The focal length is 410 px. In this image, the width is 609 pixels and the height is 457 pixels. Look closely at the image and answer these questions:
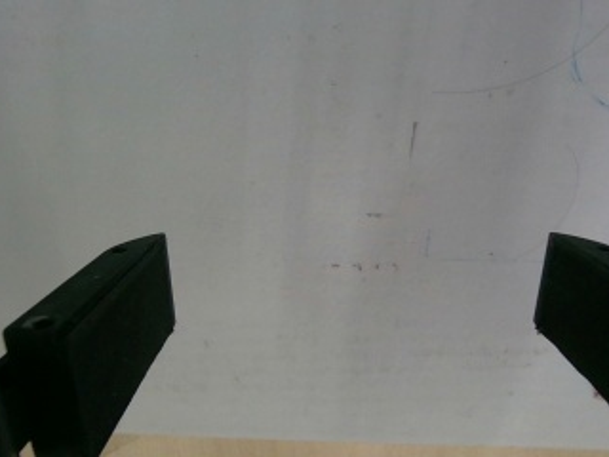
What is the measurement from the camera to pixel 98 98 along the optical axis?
0.182 metres

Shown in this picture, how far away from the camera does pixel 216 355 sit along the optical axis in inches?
8.71

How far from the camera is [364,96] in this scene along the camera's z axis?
0.587 ft

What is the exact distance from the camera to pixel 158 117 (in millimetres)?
184

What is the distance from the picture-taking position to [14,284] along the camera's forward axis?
211mm

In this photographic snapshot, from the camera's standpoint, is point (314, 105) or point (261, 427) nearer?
point (314, 105)

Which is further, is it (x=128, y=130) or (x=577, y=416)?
(x=577, y=416)

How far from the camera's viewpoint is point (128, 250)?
8.9 cm

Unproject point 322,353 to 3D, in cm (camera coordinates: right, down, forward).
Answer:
(1.0, 6.6, 22.0)

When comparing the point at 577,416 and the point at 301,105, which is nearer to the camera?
the point at 301,105

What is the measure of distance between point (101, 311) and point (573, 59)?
200 millimetres

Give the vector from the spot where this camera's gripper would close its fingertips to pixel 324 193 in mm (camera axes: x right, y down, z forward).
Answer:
(-3, -25, 81)

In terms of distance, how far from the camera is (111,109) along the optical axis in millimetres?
183

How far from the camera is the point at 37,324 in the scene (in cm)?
6.3

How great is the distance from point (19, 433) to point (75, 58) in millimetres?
163

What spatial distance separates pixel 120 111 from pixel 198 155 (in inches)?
1.50

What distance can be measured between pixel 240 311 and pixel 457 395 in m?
0.129

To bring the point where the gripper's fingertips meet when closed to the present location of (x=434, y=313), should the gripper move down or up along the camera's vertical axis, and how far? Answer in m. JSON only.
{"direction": "down", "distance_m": 0.035}

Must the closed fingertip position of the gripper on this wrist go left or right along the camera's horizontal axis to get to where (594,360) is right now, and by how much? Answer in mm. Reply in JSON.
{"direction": "right", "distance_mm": 44}

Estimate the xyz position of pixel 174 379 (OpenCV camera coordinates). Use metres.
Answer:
(-0.071, 0.083, 0.226)

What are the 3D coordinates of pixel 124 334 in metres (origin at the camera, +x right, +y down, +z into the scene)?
(-0.033, 0.019, 0.076)

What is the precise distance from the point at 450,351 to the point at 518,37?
154 millimetres

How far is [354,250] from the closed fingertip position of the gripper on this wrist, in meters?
0.090

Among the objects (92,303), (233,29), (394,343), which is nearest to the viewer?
(92,303)

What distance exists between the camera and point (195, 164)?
190 millimetres

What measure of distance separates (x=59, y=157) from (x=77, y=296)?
14.7 centimetres

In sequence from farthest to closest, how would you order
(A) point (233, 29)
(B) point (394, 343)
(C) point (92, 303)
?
(B) point (394, 343), (A) point (233, 29), (C) point (92, 303)
